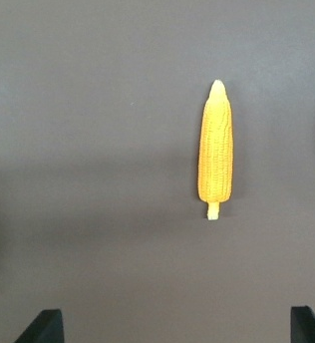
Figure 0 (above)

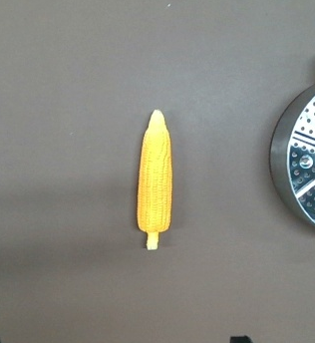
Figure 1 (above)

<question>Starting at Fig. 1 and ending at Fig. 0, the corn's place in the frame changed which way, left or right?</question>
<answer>right</answer>
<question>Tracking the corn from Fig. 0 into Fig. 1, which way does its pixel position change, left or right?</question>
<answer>left</answer>
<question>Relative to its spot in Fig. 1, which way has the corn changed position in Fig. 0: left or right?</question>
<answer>right</answer>
